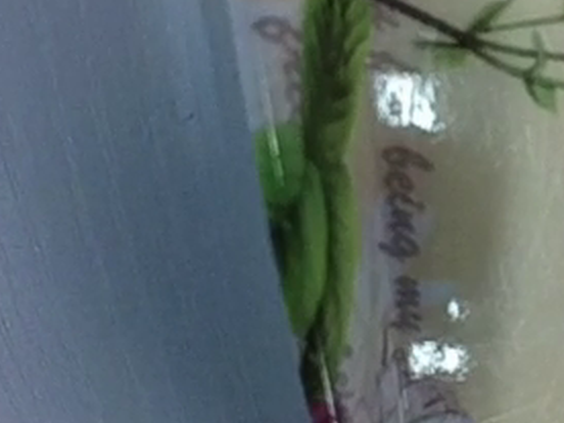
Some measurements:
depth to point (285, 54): 64 mm.
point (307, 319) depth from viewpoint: 75 mm.
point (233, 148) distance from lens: 67 mm.
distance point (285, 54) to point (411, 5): 13 mm.
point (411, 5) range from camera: 62 mm.
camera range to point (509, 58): 64 mm.
